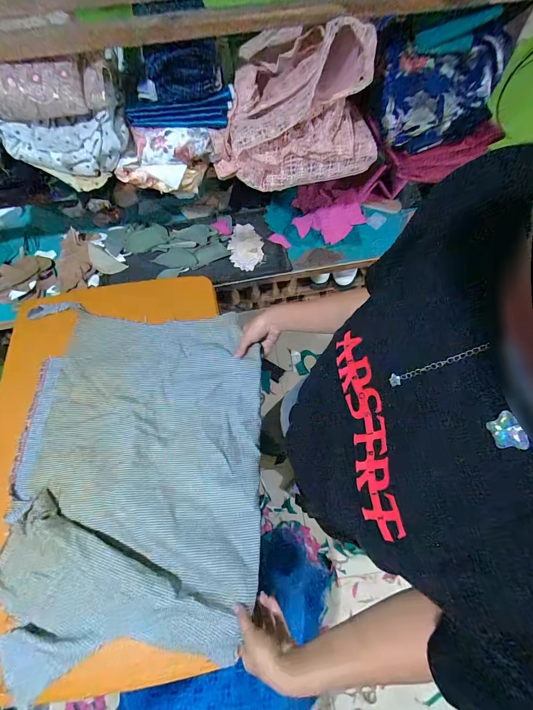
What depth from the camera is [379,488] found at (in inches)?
8.62

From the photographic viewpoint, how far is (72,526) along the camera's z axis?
1.724 feet

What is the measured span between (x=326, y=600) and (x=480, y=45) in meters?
1.499

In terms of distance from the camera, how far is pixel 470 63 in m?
0.559

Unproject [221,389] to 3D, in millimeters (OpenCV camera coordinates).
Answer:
(-91, 71, 622)

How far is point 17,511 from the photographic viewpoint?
21.26 inches

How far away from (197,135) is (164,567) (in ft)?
2.542

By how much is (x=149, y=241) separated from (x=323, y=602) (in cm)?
130.9

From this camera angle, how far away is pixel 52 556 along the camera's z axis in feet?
1.679

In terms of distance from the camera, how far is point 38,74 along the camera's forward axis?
47.2 centimetres

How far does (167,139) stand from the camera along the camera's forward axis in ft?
1.926

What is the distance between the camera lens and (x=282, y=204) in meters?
0.938

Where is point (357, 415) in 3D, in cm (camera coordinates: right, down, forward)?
(7.6, 5.1, 25.6)

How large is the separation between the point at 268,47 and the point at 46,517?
3.094ft

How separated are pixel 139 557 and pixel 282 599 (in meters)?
0.789

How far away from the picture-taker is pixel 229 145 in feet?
1.964

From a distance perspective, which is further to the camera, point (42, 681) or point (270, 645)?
point (42, 681)

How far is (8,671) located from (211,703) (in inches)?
14.27

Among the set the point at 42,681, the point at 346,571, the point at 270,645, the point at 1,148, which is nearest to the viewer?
the point at 270,645

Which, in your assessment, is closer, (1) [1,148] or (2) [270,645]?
(2) [270,645]

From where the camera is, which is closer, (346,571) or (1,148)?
(1,148)

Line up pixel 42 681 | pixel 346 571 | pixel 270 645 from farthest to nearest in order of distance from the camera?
pixel 346 571
pixel 42 681
pixel 270 645

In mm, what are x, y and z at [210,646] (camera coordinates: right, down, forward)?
(-82, 430, 455)
